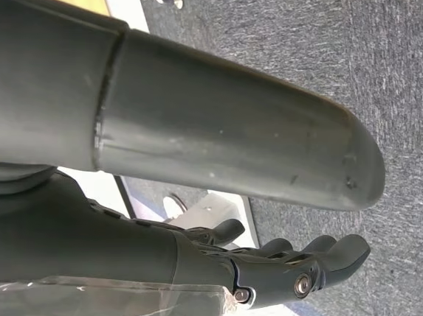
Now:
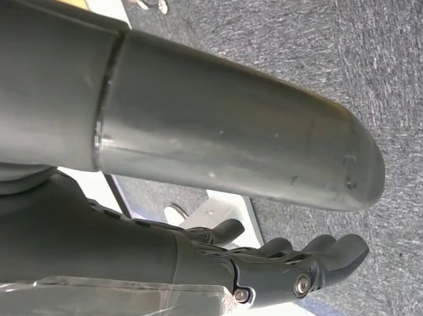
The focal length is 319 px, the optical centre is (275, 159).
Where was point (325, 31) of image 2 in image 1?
[337, 46]
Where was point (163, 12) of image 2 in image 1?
[178, 6]
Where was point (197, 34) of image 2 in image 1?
[210, 33]
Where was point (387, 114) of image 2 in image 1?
[392, 135]
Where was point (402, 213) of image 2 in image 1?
[397, 232]
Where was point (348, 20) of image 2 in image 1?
[361, 38]
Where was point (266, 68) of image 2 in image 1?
[276, 75]
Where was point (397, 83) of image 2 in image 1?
[404, 106]
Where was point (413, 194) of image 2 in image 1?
[409, 214]
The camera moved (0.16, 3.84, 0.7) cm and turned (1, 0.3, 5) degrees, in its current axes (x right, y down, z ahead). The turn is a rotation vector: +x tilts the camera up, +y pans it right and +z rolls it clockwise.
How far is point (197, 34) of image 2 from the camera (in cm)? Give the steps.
In image 1: (210, 33)
Lens distortion: small
With the camera's turn undone = (210, 33) rotated by (-1, -0.3, -5) degrees = (198, 45)
Disparity in y = 45 - 34 = 11 px
Pixels from centre = 45 - 159 = -114 px
Depth = (focal length * move down - pixels from centre * move ahead) / disparity = (319 * 3.84 - (-114) * 0.7) / 11 = (1224.96 - (-79.8)) / 11 = 1304.76 / 11 = 118.6 cm
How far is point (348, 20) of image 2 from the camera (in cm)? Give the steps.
In image 1: (361, 38)
Lens distortion: small
With the camera's turn undone = (361, 38) rotated by (-1, -0.3, -5) degrees = (348, 38)
Disparity in y = 38 - 20 = 18 px
Pixels from centre = 38 - 159 = -121 px
Depth = (focal length * move down - pixels from centre * move ahead) / disparity = (319 * 3.84 - (-121) * 0.7) / 18 = (1224.96 - (-84.7)) / 18 = 1309.66 / 18 = 72.8 cm
